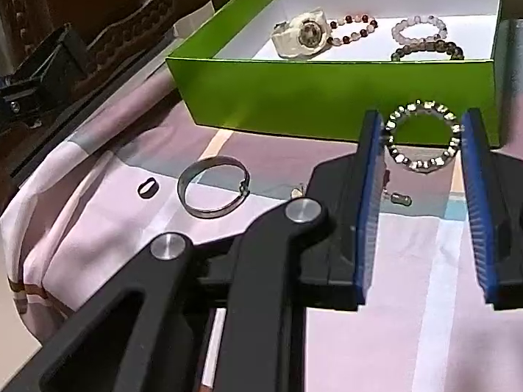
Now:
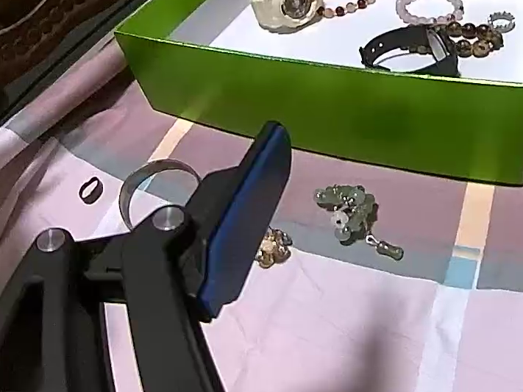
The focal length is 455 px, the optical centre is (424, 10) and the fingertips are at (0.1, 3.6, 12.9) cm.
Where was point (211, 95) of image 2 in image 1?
[248, 107]
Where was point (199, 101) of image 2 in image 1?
[238, 112]
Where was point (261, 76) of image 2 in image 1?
[288, 88]
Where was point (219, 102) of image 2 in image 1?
[255, 111]
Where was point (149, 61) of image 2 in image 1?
[196, 81]
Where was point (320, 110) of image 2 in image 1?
[338, 110]
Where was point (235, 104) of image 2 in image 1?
[268, 112]
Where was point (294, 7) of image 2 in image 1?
[308, 38]
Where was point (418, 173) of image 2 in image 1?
[419, 146]
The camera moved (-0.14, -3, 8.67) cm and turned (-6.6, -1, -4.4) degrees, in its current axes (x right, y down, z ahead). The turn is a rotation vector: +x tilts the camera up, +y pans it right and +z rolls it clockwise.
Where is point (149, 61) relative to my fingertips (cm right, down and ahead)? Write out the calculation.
Same point in image 1: (196, 81)
Lens distortion: too large to triangulate
Depth ≈ 25.9 cm
Right of the camera ≈ -18.2 cm
Down from the camera ≈ 3.3 cm
Offset = (right, down, depth) − fingertips = (-18.2, 3.3, 25.9) − (0.1, 3.6, 12.9) = (-18.3, -0.3, 13.0) cm
Between the fingers? no
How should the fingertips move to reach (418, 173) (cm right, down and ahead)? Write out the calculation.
Same point in image 1: (419, 146)
Lens distortion: small
Without the rotation = (419, 146) rotated by (6.6, 1, 4.4) degrees = (419, 90)
Shift in y = 90 − 173 = -83 px
Pixels from centre = 90 − 10 = 80 px
Depth = (focal length × move down − pixels from centre × move ahead) / shift = (455 × (-3) − 80 × 8.67) / (-83) = (-1365 − 693.6) / (-83) = -2058.6 / (-83) = 24.8 cm
Right of the camera ≈ -0.3 cm
Down from the camera ≈ 9.2 cm
Offset = (right, down, depth) − fingertips = (-0.3, 9.2, 24.8) − (0.1, 3.6, 12.9) = (-0.4, 5.6, 11.9) cm
Between the fingers? no
